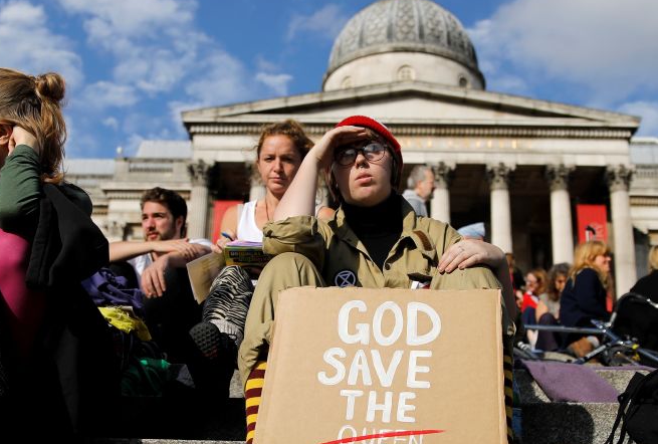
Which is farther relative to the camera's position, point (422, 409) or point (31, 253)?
point (31, 253)

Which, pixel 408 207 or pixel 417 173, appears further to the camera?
pixel 417 173

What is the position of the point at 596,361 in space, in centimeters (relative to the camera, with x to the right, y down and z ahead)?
(271, 141, 805)

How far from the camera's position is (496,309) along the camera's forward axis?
2583 mm

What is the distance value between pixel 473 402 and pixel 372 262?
3.19 feet

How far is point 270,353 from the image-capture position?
2.64 m

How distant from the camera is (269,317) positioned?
2898 mm

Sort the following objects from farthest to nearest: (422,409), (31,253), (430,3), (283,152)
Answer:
(430,3) > (283,152) > (31,253) > (422,409)

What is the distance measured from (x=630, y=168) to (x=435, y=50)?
14.9 metres

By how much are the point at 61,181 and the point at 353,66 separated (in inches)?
1519

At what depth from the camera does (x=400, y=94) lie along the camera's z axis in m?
29.1

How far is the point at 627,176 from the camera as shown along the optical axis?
2800 cm

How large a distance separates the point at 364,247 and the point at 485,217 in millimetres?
30537

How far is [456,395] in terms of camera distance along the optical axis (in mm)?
2478

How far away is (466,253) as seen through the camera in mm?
2997

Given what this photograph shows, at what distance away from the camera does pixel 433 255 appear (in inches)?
126

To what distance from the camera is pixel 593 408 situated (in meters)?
3.84

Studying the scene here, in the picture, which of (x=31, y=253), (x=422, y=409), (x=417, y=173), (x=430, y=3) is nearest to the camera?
(x=422, y=409)

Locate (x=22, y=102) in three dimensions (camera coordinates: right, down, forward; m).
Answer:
(-1.24, -0.49, 3.35)

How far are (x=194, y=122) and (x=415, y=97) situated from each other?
8025mm

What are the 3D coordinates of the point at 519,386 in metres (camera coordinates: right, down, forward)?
(1.20, 1.03, 5.02)

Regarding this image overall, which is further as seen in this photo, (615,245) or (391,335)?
(615,245)

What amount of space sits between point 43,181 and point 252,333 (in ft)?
3.41
